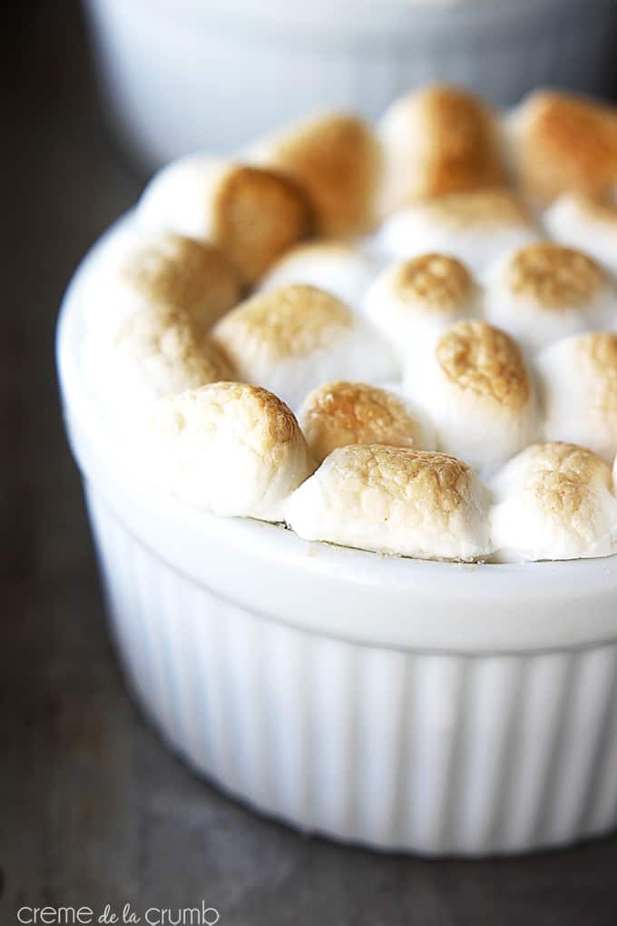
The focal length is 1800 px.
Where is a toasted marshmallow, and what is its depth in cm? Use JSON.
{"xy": [394, 503], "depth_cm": 21.3}
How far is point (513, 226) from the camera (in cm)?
26.2
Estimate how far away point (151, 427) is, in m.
0.222
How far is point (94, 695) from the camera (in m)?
0.268
